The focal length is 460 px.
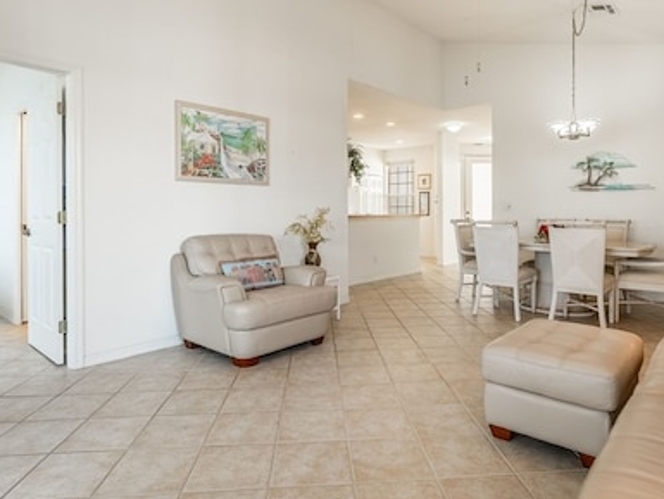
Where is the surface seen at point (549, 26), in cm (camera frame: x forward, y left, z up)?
(495, -250, 256)

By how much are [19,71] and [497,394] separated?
189 inches

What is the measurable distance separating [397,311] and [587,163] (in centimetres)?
302

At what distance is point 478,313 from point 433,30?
3.70m

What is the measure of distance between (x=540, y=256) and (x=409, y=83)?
270 centimetres

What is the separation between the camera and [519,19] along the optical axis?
4.87 metres

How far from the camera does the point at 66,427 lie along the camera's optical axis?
94.1 inches

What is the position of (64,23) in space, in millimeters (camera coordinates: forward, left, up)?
(2936, 1714, 1465)

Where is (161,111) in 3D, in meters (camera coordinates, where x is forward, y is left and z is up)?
(3.45, 1.27, 1.05)

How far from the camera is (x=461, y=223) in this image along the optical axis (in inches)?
199

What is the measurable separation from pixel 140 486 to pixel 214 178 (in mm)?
2462

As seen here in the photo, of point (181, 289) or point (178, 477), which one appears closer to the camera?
point (178, 477)

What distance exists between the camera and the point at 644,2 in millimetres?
4001

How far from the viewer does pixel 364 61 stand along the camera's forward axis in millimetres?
5072

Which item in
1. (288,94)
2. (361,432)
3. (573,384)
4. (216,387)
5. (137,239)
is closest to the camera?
(573,384)

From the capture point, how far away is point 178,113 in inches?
139

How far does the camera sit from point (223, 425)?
237cm

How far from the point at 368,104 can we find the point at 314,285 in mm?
3382

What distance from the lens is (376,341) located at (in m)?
3.77

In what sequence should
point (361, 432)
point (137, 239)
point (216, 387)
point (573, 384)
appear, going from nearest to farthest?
point (573, 384) < point (361, 432) < point (216, 387) < point (137, 239)

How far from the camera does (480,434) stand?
2210 millimetres

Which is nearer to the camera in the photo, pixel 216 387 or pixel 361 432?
pixel 361 432

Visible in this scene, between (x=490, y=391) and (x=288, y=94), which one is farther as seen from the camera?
(x=288, y=94)
